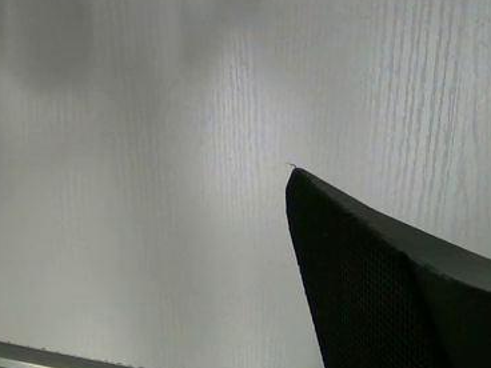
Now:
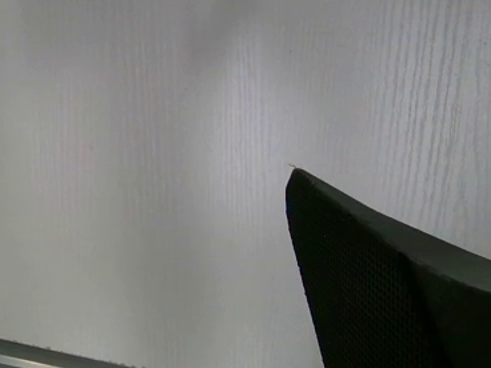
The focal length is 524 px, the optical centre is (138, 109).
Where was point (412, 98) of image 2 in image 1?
[409, 82]
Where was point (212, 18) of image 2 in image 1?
[202, 5]
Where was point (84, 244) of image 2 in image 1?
[78, 242]
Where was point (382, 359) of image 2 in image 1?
on the gripper
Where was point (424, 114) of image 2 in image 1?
[422, 99]
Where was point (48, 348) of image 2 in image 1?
[44, 349]
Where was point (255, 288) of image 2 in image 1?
[252, 283]
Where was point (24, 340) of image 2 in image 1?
[19, 341]
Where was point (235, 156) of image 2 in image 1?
[229, 147]
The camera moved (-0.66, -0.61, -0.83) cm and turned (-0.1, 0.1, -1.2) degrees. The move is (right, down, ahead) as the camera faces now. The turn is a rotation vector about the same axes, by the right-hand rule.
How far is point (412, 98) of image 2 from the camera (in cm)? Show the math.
In image 1: (409, 82)
Lens distortion: small
With the camera's turn undone = (409, 82) rotated by (0.1, -0.1, 1.2) degrees = (408, 87)
Disparity in y = 87 - 98 = -11 px
Pixels from centre = 87 - 109 = -22 px
Depth = (focal length * move down - pixels from centre * move ahead) / disparity = (524 * (-0.61) - (-22) * (-0.83)) / (-11) = (-319.64 - 18.26) / (-11) = -337.9 / (-11) = 30.7 cm
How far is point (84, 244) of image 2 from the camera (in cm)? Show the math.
In image 1: (78, 242)
Lens distortion: small
With the camera's turn undone = (78, 242) rotated by (0.1, -0.1, 1.2) degrees = (74, 240)
Disparity in x = 74 - 84 = -10 px
Pixels from centre = 74 - 138 = -64 px
Depth = (focal length * move right - pixels from centre * move ahead) / disparity = (524 * (-0.66) - (-64) * (-0.83)) / (-10) = (-345.84 - 53.12) / (-10) = -398.96 / (-10) = 39.9 cm
